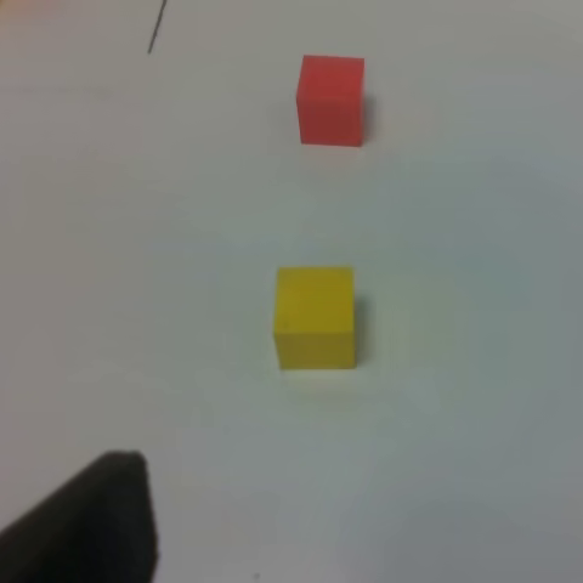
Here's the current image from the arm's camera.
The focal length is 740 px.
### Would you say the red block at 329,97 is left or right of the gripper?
Left

